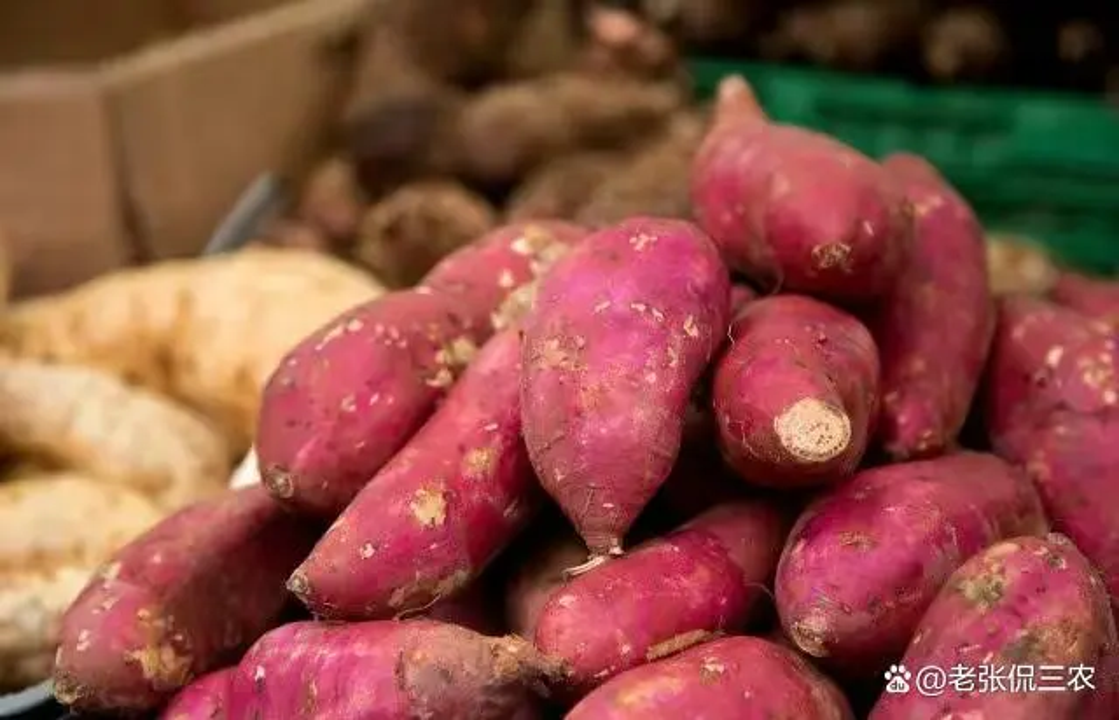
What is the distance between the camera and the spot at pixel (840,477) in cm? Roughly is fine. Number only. 75
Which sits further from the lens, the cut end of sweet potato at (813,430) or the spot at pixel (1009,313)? spot at pixel (1009,313)
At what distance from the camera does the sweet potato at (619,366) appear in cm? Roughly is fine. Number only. 74
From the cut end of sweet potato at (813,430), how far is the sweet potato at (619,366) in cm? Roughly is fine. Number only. 8
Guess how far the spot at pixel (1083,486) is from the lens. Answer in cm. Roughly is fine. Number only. 79
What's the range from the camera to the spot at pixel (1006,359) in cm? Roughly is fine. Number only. 85
